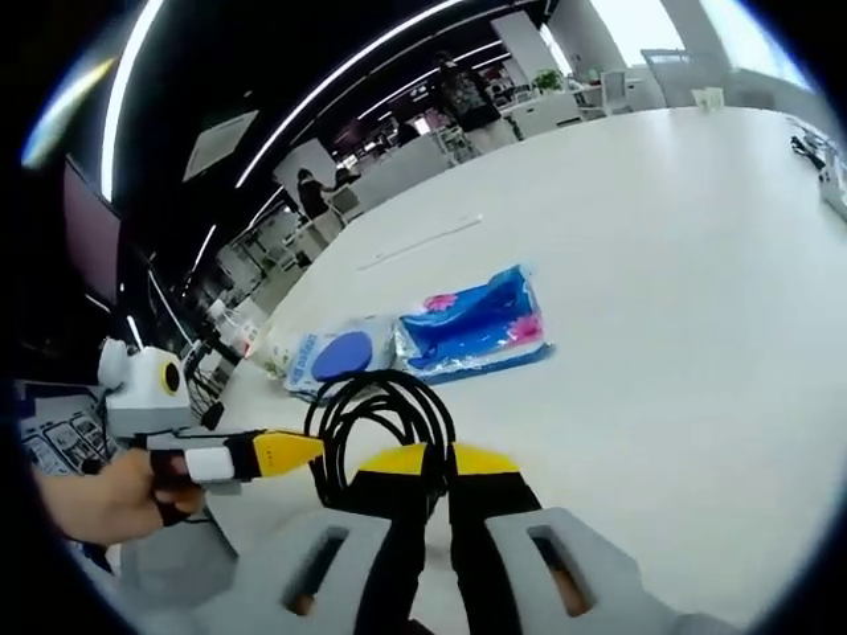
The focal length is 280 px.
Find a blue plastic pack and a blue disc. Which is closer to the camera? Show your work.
Blue plastic pack: at (481, 330), depth ≈ 24.5 cm
Blue disc: at (348, 353), depth ≈ 33.4 cm
Comparison: 24.5 < 33.4
Closer to the camera: blue plastic pack
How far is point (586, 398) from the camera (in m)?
0.160
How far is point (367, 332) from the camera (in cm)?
34.7
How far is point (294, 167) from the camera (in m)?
4.450
